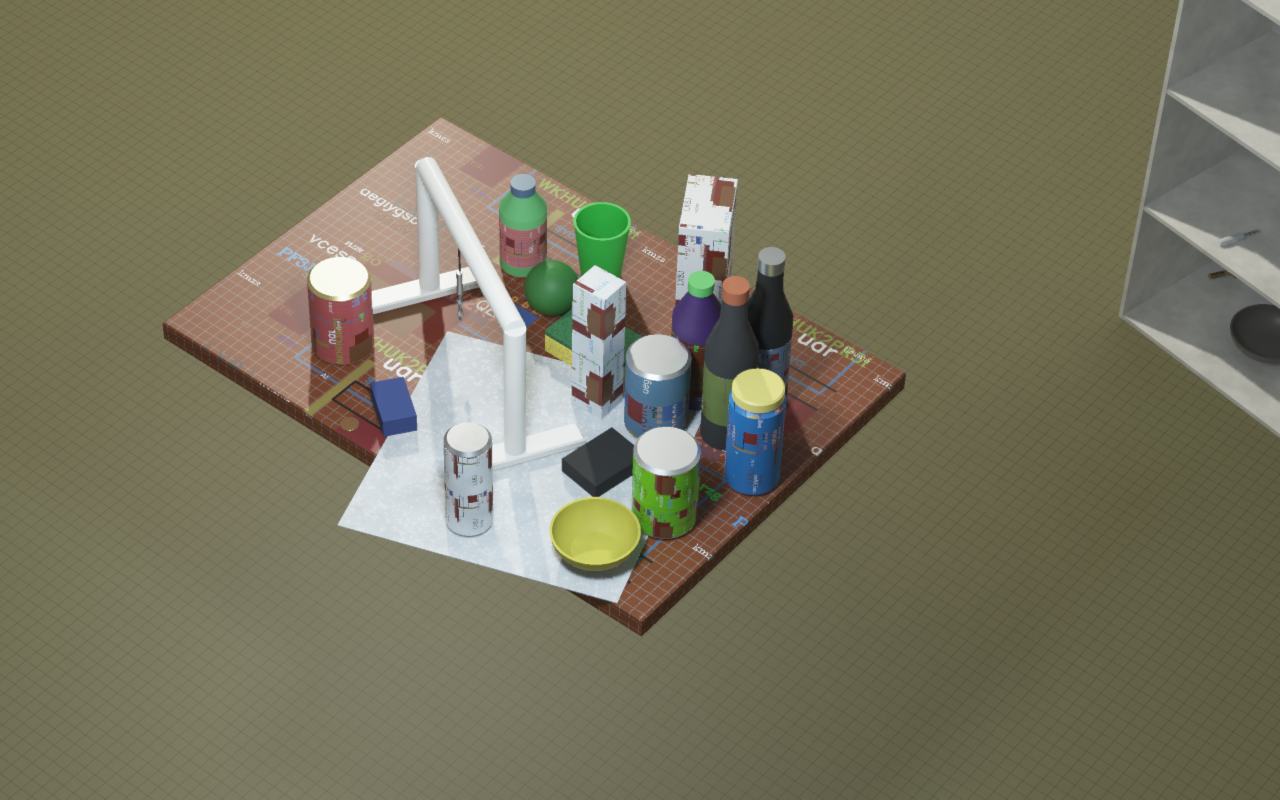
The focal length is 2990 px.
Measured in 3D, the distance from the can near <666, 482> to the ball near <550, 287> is 0.38 metres.
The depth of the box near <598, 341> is 3.37 metres.
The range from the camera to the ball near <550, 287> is 3.53 metres.
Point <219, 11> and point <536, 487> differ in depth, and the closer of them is point <536, 487>.
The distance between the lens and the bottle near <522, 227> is 3.57 metres.
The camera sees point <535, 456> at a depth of 3.40 metres.
